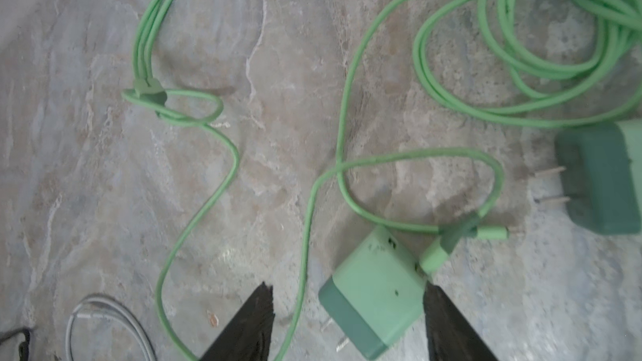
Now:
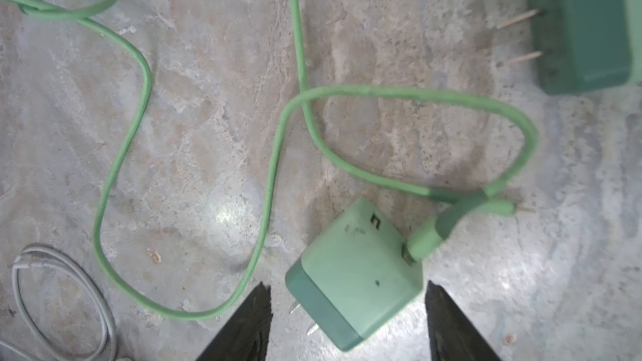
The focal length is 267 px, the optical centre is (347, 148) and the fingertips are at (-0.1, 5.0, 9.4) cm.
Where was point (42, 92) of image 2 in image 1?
[136, 162]
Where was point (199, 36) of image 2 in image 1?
[284, 138]
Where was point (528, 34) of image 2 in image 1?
[558, 182]
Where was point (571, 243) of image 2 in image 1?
[601, 350]
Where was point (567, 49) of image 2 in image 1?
[590, 195]
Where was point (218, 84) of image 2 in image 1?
[295, 177]
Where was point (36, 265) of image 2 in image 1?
[96, 315]
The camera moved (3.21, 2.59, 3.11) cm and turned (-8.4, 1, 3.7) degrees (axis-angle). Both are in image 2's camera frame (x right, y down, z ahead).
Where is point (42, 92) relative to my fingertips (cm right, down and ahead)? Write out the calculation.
Same point in image 1: (136, 162)
Lens distortion: small
Corrected for the turn = (136, 162) rotated by (8.4, -1, -3.7) degrees = (129, 137)
Parallax in x = 129 - 42 = 87 px
Pixels from centre = 129 - 347 = -218 px
Depth = (focal length · move right - pixels from centre · move ahead) / parallax = (267 · 3.21 - (-218) · 3.11) / 87 = (857.07 - (-677.98)) / 87 = 1535.05 / 87 = 17.6 cm
Right of the camera = (x - centre x) · depth / focal length = (42 - 347) · 17.6 / 267 = -20.1 cm
Down from the camera = (y - centre y) · depth / focal length = (92 - 148) · 17.6 / 267 = -3.7 cm
From the fingertips = (right, down, depth) - fingertips = (-20.1, -3.7, 17.6) - (-0.1, 5.0, 9.4) = (-20.0, -8.7, 8.2) cm
Between the fingers? no
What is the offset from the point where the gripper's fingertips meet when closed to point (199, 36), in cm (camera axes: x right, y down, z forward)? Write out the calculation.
Same point in image 1: (284, 138)
Lens distortion: small
Corrected for the turn = (284, 138) rotated by (8.4, -1, -3.7) degrees = (276, 103)
Parallax in x = 276 - 199 = 77 px
Pixels from centre = 276 - 347 = -71 px
Depth = (focal length · move right - pixels from centre · move ahead) / parallax = (267 · 3.21 - (-71) · 3.11) / 77 = (857.07 - (-220.81)) / 77 = 1077.88 / 77 = 14.0 cm
Right of the camera ≈ -7.7 cm
Down from the camera ≈ -5.5 cm
From the fingertips = (right, down, depth) - fingertips = (-7.7, -5.5, 14.0) - (-0.1, 5.0, 9.4) = (-7.6, -10.5, 4.6) cm
Between the fingers? no
